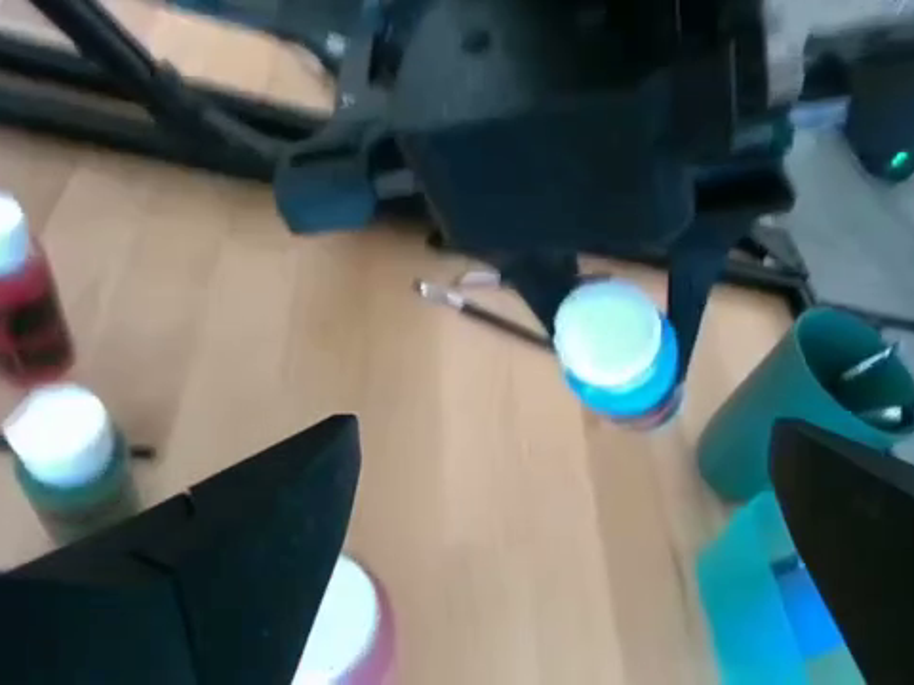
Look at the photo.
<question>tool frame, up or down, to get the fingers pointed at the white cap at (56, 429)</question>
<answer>down</answer>
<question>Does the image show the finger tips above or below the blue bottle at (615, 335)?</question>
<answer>below</answer>
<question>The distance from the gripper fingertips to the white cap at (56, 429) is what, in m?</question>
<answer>0.183</answer>
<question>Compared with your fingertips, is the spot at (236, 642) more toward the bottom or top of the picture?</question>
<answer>bottom</answer>
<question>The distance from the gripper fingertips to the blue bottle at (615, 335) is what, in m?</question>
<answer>0.051</answer>
